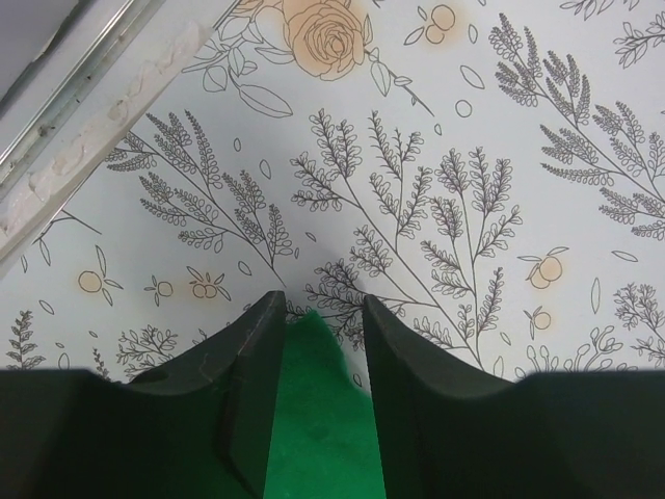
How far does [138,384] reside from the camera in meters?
0.070

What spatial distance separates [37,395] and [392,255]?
129mm

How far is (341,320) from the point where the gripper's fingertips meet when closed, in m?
0.012

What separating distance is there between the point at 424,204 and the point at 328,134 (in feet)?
0.141

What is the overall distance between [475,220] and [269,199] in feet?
0.251

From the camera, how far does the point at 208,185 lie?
14.6cm

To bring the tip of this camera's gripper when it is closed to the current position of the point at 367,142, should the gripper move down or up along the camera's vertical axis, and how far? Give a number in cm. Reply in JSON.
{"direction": "up", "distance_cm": 5.8}

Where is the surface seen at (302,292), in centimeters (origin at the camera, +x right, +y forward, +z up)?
(-0.8, 15.2, -1.5)

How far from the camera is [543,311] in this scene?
157 millimetres

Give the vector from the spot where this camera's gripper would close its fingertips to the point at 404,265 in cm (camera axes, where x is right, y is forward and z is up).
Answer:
(3.1, 0.3, 1.3)

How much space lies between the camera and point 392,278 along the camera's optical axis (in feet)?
0.502

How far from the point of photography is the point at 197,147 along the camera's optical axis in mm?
145

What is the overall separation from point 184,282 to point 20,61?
115 mm

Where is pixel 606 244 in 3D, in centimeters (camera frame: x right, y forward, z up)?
(10.8, 15.4, 0.3)

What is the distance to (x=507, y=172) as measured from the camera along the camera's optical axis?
150mm

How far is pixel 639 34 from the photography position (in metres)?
0.145

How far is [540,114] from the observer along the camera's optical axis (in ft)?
0.484

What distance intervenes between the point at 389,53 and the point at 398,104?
18mm

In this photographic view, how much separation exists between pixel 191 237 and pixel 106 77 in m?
0.070

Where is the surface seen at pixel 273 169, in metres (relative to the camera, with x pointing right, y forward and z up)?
(-0.018, 0.147, 0.030)

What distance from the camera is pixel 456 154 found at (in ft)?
0.486

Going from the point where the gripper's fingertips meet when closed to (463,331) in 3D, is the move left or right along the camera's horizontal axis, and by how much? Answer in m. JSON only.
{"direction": "right", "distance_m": 0.055}
